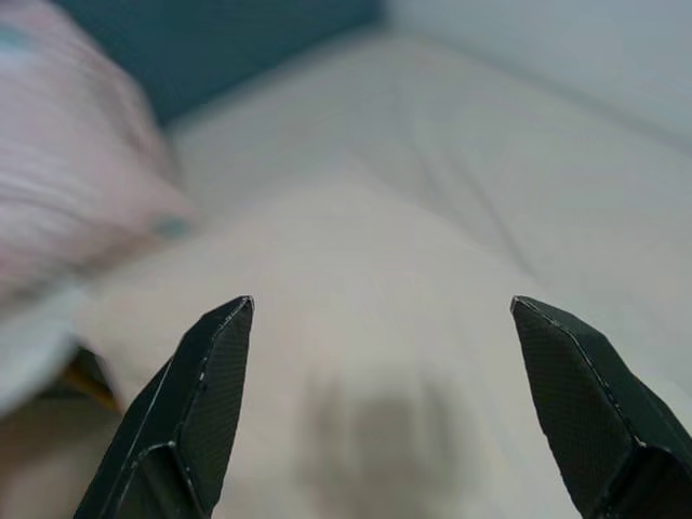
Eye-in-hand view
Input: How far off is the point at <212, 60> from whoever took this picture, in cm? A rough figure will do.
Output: 86 cm
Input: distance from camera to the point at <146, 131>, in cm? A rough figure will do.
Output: 81 cm
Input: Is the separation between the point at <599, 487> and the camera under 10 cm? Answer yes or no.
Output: yes
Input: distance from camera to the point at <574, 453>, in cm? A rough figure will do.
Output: 8 cm
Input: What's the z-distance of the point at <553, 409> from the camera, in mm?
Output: 90 mm
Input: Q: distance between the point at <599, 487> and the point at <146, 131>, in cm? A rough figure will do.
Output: 89 cm
